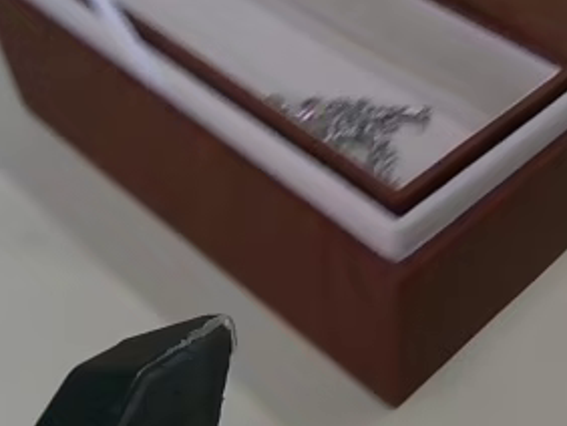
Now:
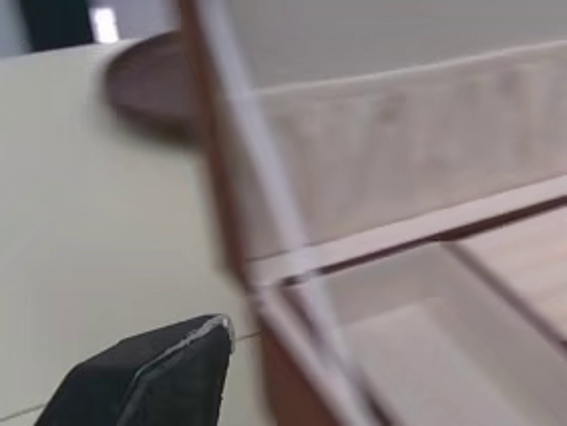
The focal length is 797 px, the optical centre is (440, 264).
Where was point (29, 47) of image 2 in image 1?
out of view
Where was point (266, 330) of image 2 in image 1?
out of view
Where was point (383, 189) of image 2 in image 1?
out of view
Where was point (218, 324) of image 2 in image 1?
on the gripper
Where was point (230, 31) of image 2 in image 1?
out of view
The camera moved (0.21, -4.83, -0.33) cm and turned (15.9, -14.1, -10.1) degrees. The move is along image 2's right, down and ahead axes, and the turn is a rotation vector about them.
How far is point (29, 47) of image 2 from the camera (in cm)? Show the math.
Same point in image 1: out of view, so can't triangulate
Estimated depth ~ 80.8 cm
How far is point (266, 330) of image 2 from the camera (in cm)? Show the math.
Same point in image 1: out of view, so can't triangulate
Estimated depth ~ 27.6 cm
